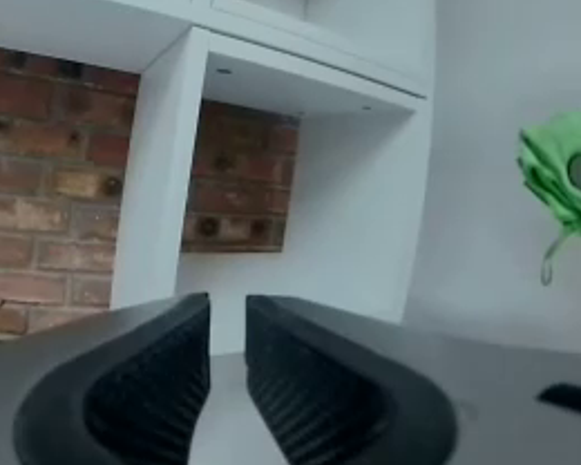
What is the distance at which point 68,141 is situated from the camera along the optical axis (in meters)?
0.42

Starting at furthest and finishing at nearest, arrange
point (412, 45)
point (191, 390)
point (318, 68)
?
point (412, 45) > point (318, 68) > point (191, 390)

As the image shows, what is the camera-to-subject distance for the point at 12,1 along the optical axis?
156 mm

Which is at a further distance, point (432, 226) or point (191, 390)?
point (432, 226)

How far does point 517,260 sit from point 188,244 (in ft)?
1.99

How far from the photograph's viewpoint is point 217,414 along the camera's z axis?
52.8cm

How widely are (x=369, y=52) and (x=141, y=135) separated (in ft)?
0.84

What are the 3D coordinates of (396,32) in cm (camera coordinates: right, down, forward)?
(14.5, -24.3, 37.6)

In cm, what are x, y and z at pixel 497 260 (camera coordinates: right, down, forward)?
(40.4, 7.1, 65.3)

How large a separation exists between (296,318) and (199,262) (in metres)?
0.46

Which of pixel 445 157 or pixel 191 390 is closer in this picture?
pixel 191 390

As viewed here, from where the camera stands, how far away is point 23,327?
1.517ft

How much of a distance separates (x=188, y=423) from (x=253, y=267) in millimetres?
478

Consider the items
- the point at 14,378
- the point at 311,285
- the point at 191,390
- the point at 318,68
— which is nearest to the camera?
the point at 14,378

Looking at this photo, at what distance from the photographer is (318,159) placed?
51.4 centimetres

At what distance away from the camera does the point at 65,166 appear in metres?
0.43

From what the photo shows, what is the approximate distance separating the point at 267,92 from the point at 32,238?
1.355ft

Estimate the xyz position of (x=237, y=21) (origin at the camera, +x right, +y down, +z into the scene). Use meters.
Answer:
(-0.036, -0.159, 0.220)

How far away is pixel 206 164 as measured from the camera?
551 mm

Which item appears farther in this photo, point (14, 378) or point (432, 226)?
point (432, 226)

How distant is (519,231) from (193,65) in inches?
25.92

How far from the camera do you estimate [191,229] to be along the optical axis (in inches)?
22.42

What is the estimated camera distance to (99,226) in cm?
48.4
